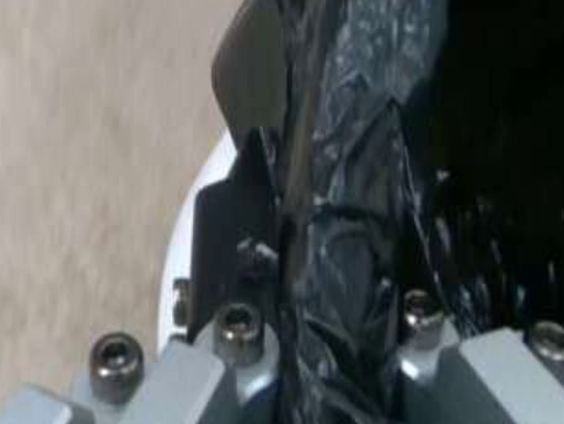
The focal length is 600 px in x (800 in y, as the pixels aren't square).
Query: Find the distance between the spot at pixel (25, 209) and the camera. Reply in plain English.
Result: About 34.6 cm.
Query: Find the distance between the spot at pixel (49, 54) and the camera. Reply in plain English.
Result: About 38.5 cm.
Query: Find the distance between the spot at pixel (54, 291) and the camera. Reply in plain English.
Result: About 33.6 cm.
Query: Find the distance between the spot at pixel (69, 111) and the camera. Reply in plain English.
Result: About 37.6 cm.
